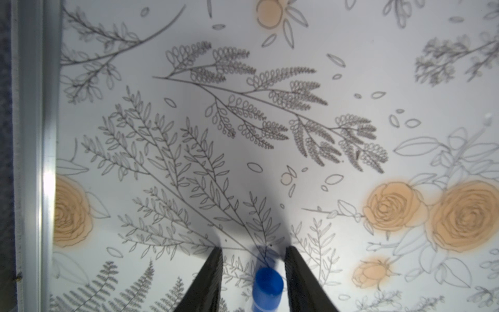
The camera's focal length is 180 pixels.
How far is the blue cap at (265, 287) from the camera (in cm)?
9.0
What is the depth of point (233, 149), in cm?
8.3
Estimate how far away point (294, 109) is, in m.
0.08
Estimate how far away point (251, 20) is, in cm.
7.1
